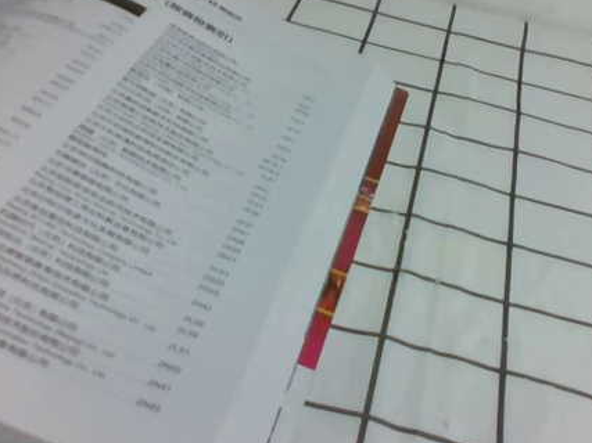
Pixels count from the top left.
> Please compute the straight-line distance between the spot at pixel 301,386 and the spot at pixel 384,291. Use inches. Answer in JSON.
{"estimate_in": 2.6}
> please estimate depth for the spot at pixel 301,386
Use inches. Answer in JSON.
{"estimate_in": 11.6}
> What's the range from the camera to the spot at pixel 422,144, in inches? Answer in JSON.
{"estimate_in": 17.0}
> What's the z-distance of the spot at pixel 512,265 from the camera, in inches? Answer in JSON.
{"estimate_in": 14.4}
